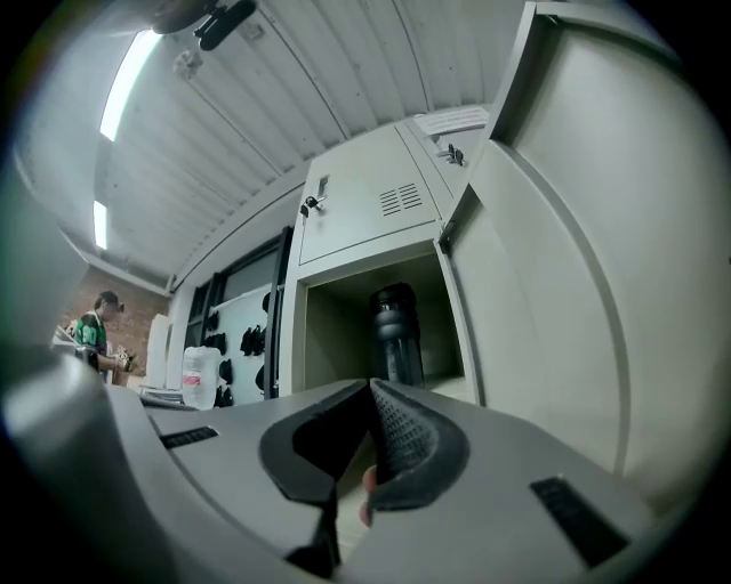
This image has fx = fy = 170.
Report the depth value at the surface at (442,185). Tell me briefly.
The estimated depth of the surface at (442,185) from the camera is 10.3in.

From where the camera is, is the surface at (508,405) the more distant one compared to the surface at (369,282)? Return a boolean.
False

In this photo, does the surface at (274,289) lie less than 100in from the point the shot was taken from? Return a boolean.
True

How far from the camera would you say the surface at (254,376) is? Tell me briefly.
The surface at (254,376) appears at a camera distance of 55.0in.

